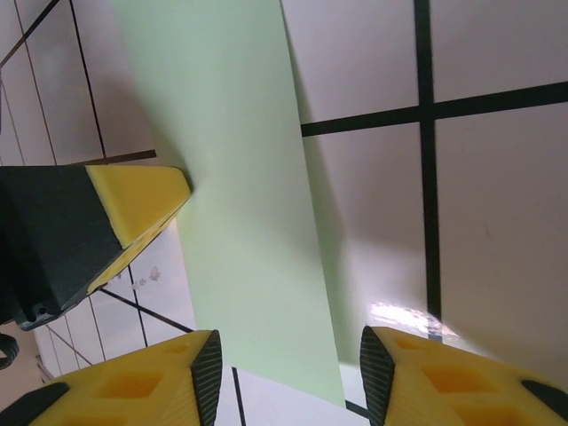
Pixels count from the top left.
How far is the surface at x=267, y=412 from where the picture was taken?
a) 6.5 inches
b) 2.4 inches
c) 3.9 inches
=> a
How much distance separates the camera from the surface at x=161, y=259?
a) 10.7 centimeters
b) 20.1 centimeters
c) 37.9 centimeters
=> b
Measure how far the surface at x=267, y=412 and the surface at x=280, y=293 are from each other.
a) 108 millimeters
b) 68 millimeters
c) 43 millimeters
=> b
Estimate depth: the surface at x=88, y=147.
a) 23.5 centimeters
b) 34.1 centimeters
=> a
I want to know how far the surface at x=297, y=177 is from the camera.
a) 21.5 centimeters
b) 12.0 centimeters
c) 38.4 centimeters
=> b
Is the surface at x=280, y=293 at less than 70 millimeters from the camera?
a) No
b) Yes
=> a
